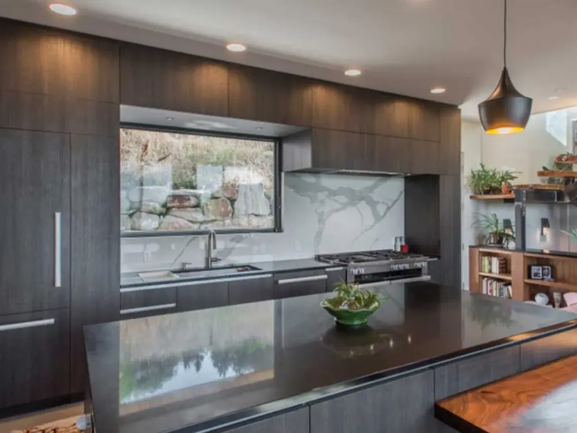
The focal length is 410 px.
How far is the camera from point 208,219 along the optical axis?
403cm

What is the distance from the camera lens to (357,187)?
16.3 feet

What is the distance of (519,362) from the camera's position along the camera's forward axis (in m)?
1.76

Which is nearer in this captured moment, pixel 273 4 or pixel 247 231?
pixel 273 4

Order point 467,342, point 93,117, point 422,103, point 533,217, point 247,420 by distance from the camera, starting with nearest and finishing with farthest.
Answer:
1. point 247,420
2. point 467,342
3. point 93,117
4. point 422,103
5. point 533,217

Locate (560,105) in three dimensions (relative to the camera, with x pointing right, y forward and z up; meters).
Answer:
(3.30, 4.87, 1.34)

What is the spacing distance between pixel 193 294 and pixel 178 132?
152cm

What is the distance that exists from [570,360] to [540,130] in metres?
5.95

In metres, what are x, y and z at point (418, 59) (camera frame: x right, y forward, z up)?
(1.09, 3.42, 1.31)

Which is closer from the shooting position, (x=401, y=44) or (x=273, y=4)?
(x=273, y=4)

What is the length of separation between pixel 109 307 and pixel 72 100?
1.49 metres

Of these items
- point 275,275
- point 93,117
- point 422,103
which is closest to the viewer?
point 93,117

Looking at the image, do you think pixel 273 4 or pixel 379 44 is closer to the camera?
pixel 273 4

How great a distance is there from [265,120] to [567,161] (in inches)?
177

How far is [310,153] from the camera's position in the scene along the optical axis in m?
3.93

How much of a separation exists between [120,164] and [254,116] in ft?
3.84

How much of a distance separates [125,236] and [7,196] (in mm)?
1010

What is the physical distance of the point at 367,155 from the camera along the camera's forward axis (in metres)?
4.29

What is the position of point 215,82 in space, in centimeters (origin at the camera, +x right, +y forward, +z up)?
(-60, 341, 110)

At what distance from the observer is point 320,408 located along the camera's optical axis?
1278mm

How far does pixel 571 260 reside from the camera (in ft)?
14.6

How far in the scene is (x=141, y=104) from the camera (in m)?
3.13

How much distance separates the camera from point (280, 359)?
4.91 feet
